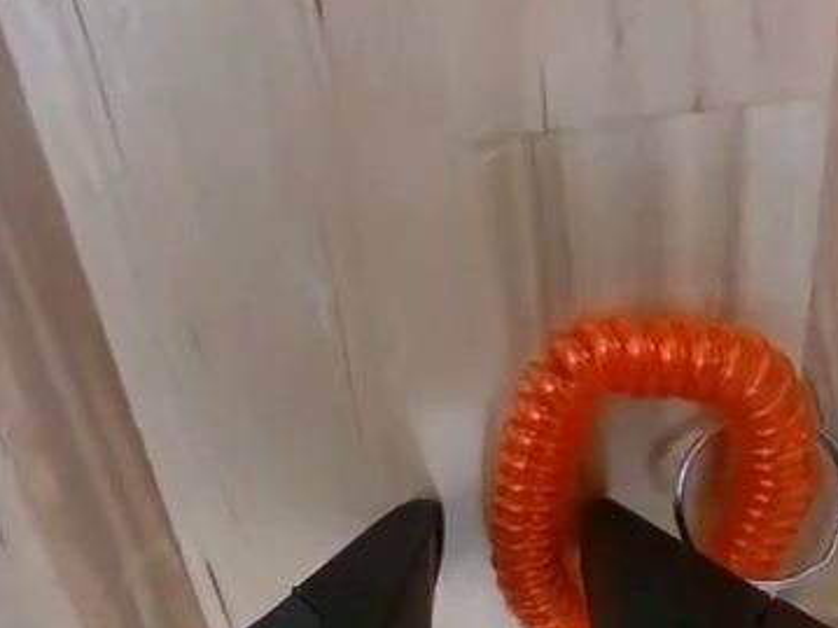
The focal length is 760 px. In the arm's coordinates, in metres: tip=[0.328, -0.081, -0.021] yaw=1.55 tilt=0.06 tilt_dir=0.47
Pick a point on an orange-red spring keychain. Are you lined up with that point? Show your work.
Orange-red spring keychain: at (540, 465)
Spot straight below the gripper: (518, 538)
Offset right in the image ≈ -0.002 m
Offset up in the image ≈ 0.025 m
Image right, in the arm's axes = (cos(yaw), sin(yaw)) = (cos(1.55), sin(1.55)) = (0.021, 1.000)
Image up, in the arm's axes = (-sin(yaw), cos(yaw)) = (-1.000, 0.021)
Move = offset right · image right + offset up · image up = -0.002 · (0.021, 1.000) + 0.025 · (-1.000, 0.021) = (-0.025, -0.001) m
New position = tip + move = (0.328, -0.081) + (-0.025, -0.001) = (0.303, -0.082) m
Length of the move = √((-0.025)² + (-0.001)²) = 0.025 m
Lined up (within 0.02 m)? 0.025 ≥ 0.02, so no
